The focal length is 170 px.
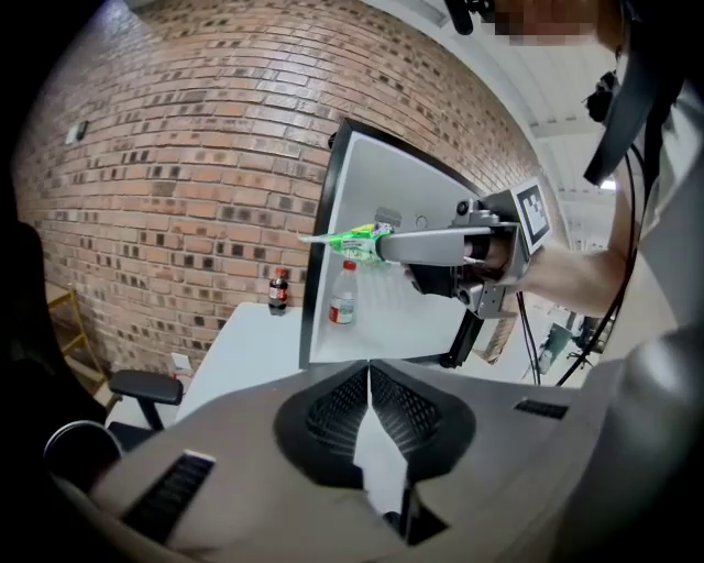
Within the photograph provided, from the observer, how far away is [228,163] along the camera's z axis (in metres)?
0.383

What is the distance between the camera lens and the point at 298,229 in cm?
52.7

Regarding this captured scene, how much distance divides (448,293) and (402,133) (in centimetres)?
69.6

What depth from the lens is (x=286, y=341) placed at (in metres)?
0.394

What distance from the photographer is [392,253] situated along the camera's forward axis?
0.140 m

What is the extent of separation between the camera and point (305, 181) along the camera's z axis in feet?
1.601

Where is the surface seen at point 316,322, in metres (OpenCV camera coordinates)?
(-0.083, 0.082, 0.277)

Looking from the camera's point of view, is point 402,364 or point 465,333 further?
point 465,333

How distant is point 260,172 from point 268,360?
0.546m

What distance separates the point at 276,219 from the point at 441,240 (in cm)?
53.1

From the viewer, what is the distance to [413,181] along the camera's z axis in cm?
33.2

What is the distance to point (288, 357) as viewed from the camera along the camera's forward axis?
341mm

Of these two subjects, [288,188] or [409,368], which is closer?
[409,368]

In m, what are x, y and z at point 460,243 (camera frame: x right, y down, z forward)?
(0.077, -0.026, 0.121)

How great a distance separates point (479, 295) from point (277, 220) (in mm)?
566

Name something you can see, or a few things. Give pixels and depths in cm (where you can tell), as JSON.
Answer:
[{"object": "small cola bottle", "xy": [277, 289], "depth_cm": 47.2}, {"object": "brick wall", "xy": [177, 165]}, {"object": "red cap", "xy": [349, 265], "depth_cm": 38.0}]

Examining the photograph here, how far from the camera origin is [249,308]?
19.38 inches

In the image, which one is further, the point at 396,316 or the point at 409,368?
the point at 396,316
